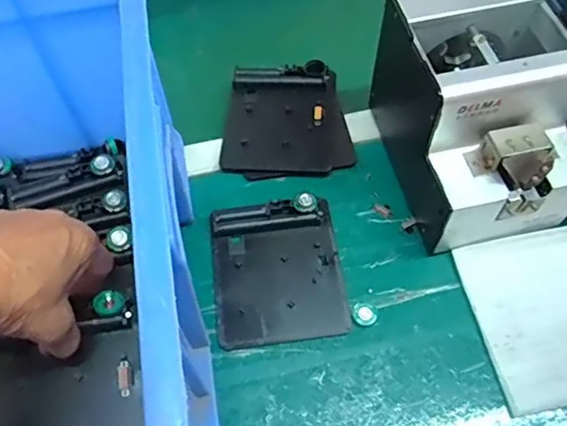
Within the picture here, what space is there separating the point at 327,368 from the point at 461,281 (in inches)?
5.55

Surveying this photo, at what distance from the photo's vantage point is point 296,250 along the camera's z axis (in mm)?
481

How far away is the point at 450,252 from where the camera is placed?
18.86 inches

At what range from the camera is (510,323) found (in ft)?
1.47

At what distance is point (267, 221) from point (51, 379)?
0.22m

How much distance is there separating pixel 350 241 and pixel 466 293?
109 mm

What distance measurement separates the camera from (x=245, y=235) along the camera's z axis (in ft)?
1.61

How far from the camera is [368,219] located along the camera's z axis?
1.642 ft

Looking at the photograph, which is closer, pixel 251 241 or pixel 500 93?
pixel 500 93

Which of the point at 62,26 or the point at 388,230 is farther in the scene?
the point at 388,230

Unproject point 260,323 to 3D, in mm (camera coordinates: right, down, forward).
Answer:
(-19, 94, 452)

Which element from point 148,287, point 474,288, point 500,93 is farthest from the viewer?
point 474,288

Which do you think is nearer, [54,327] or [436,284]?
[54,327]

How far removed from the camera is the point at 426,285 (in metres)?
0.47

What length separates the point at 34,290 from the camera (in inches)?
12.26

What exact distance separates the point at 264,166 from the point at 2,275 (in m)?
0.28

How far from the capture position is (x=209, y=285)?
0.47 metres

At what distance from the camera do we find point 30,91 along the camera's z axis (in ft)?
1.50

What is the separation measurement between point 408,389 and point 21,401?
28.9 centimetres

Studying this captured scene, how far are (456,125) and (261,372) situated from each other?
0.817ft

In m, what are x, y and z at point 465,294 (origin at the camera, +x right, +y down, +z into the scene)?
(0.157, 0.070, 0.462)

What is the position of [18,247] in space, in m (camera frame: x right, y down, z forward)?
(-0.156, 0.021, 0.316)

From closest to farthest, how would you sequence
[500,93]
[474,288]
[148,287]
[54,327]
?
[148,287] → [54,327] → [500,93] → [474,288]
